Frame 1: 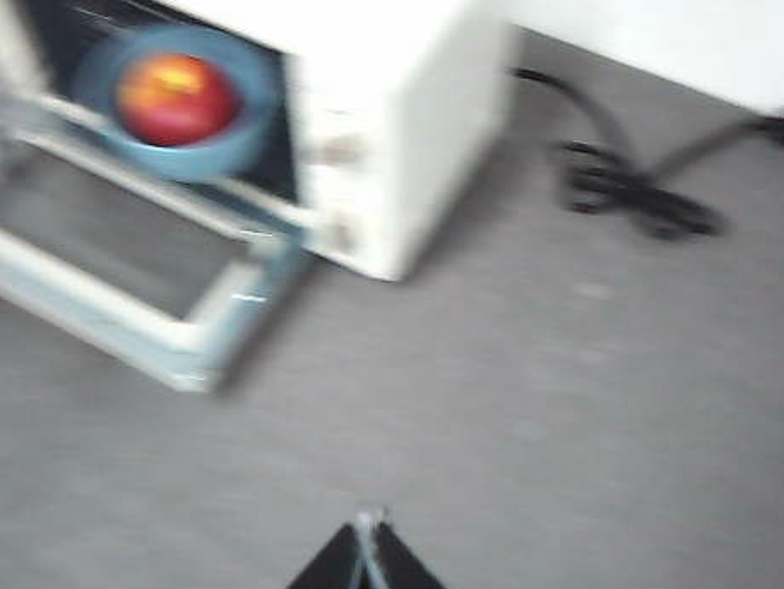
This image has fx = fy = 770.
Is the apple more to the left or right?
Left

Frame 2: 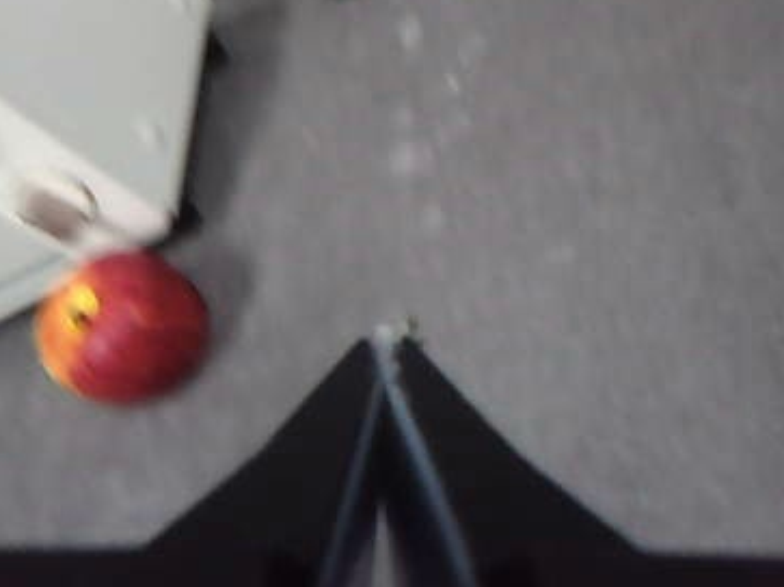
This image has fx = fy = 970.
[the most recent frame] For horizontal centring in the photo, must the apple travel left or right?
Right

